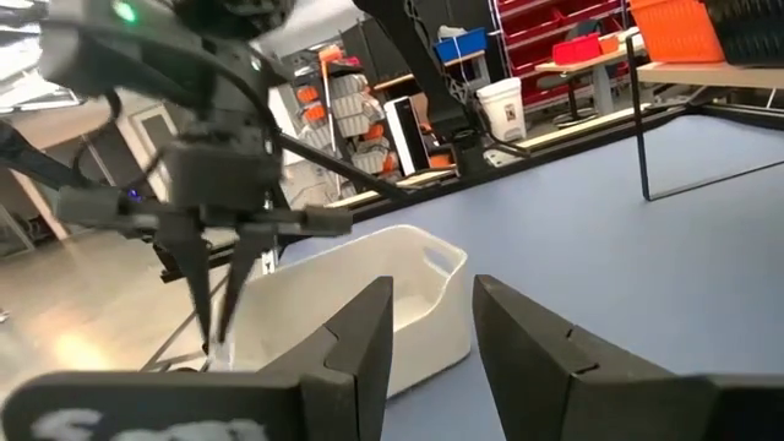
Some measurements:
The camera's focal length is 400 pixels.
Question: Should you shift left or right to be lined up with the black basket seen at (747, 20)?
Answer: right

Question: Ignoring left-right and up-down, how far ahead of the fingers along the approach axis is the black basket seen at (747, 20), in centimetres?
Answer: 18.7

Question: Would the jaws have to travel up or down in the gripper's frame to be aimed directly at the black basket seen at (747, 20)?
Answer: up

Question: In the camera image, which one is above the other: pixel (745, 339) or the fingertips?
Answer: the fingertips

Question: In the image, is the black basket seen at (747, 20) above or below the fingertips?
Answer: above

